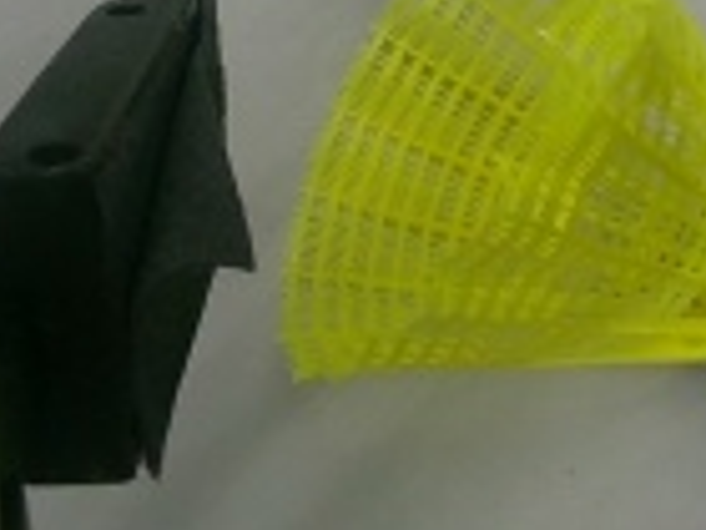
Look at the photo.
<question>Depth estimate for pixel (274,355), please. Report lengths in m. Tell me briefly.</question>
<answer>About 0.148m.</answer>
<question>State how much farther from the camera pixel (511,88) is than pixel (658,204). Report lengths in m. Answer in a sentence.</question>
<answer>The gap is 0.038m.</answer>
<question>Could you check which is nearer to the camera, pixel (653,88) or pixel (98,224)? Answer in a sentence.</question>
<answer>Pixel (98,224) is closer.</answer>
